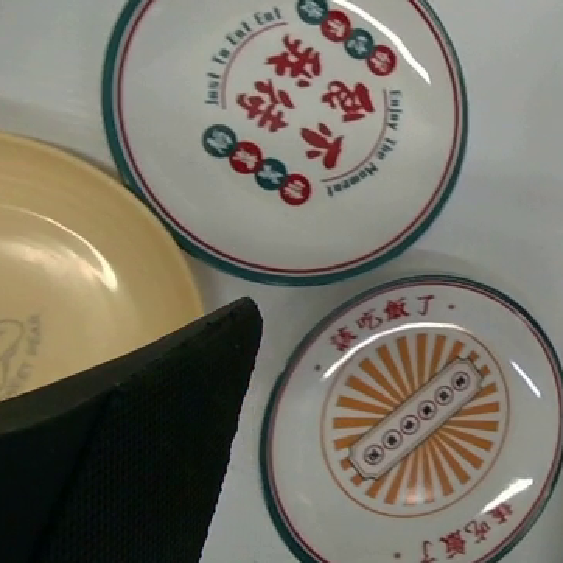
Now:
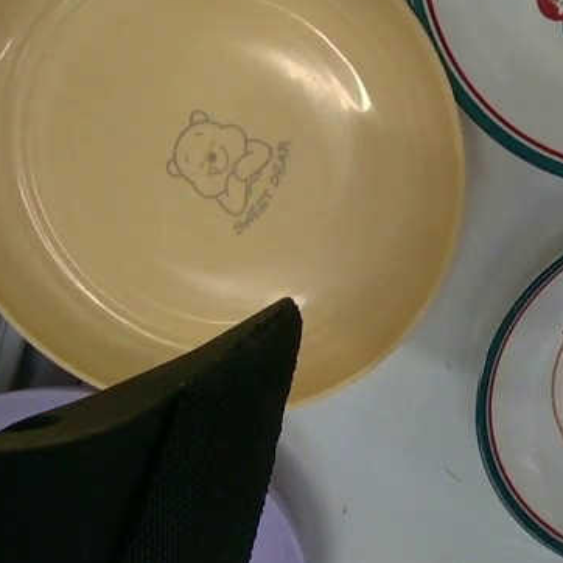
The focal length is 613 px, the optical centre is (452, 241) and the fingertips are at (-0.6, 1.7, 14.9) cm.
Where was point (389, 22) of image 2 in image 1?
[109, 200]
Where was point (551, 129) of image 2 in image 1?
[265, 252]
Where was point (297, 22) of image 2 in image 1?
[26, 214]
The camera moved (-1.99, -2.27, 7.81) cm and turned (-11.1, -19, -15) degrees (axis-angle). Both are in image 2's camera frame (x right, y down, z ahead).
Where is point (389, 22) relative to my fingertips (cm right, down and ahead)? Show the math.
Same point in image 1: (109, 200)
Lens distortion: small, but the shift is too small to rely on once the turn is undone
Depth by eye ~ 22.0 cm
Right of the camera = (x - centre x) * depth / focal length = (389 - 452) * 22.0 / 613 = -2.3 cm
Down from the camera = (y - centre y) * depth / focal length = (22 - 241) * 22.0 / 613 = -7.9 cm
Offset = (right, down, depth) - fingertips = (-2.3, -7.9, 22.0) - (-0.6, 1.7, 14.9) = (-1.7, -9.6, 7.1) cm
Between the fingers? no
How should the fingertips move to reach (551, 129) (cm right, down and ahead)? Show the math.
Same point in image 1: (265, 252)
Lens distortion: small
With the camera's turn undone = (265, 252) rotated by (11.1, 19, 15) degrees = (489, 113)
Disparity in x = 489 - 551 = -62 px
Pixels from centre = 489 - 452 = 37 px
Depth = (focal length * move right - pixels from centre * move ahead) / disparity = (613 * (-1.99) - 37 * 7.81) / (-62) = (-1219.87 - 288.97) / (-62) = -1508.84 / (-62) = 24.3 cm
Right of the camera = (x - centre x) * depth / focal length = (551 - 452) * 24.3 / 613 = 3.9 cm
Down from the camera = (y - centre y) * depth / focal length = (129 - 241) * 24.3 / 613 = -4.4 cm
Offset = (right, down, depth) - fingertips = (3.9, -4.4, 24.3) - (-0.6, 1.7, 14.9) = (4.5, -6.1, 9.4) cm
Between the fingers? no
